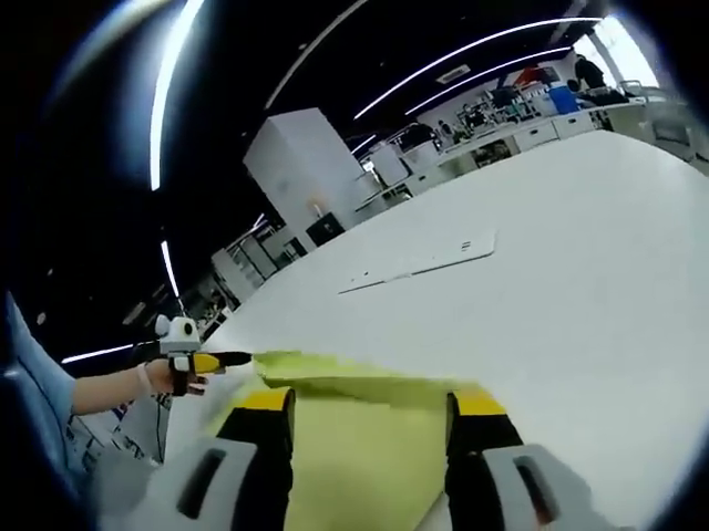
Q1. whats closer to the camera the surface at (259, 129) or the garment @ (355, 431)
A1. the garment @ (355, 431)

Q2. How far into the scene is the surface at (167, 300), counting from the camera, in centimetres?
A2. 437.9 cm

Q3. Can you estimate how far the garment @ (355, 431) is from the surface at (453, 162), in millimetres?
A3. 2676 mm

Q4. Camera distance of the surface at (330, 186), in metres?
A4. 2.683 m

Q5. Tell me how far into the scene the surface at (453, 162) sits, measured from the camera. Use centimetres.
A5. 218.8 cm

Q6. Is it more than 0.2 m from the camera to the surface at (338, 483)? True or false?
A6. false

